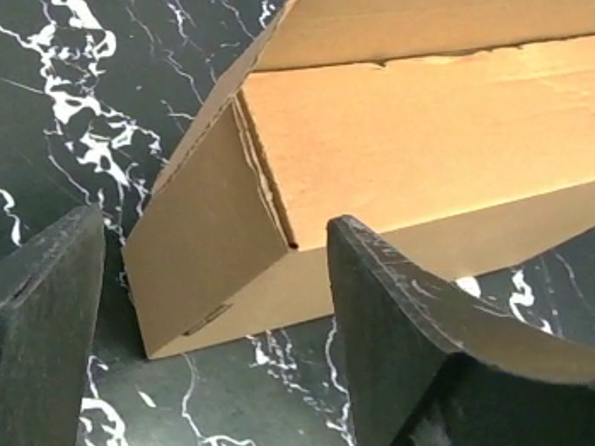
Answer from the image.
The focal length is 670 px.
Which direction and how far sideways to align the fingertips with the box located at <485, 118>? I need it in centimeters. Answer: 9.5 cm right to line up with the box located at <485, 118>.
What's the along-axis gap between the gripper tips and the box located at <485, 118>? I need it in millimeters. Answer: Roughly 83 mm.
